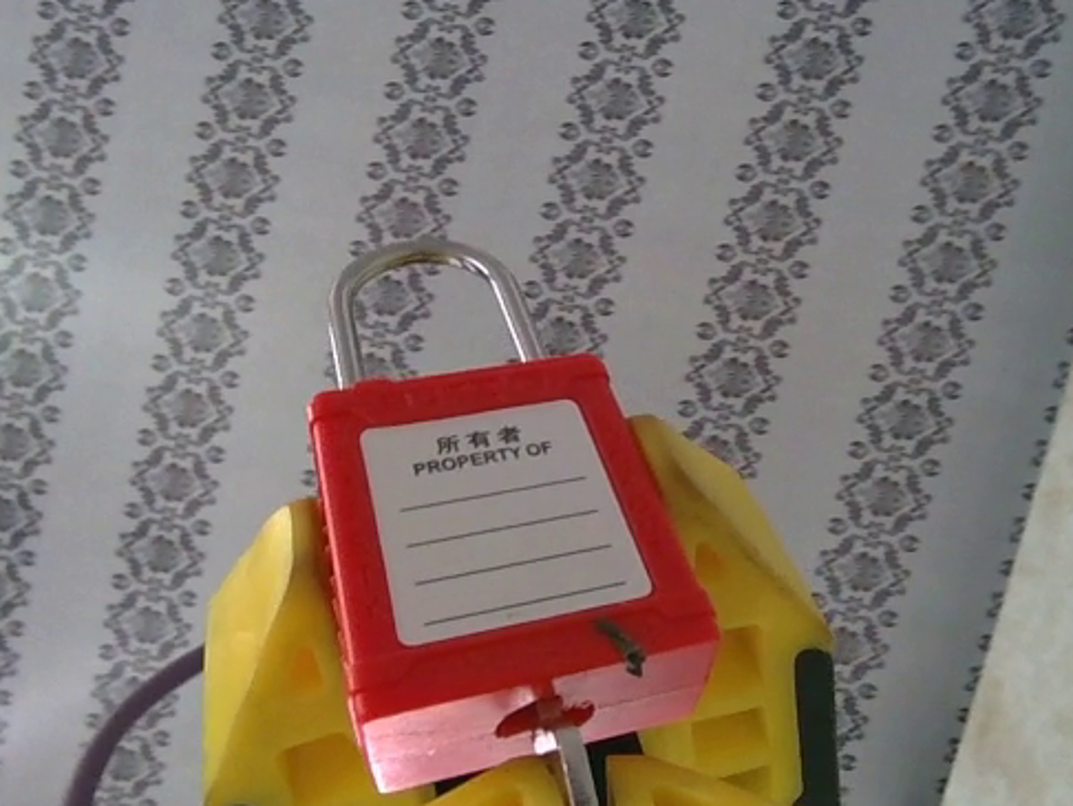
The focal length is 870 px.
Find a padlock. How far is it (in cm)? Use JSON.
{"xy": [515, 575], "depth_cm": 9.3}
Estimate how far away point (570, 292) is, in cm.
65.9
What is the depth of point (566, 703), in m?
0.091
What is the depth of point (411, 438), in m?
0.099
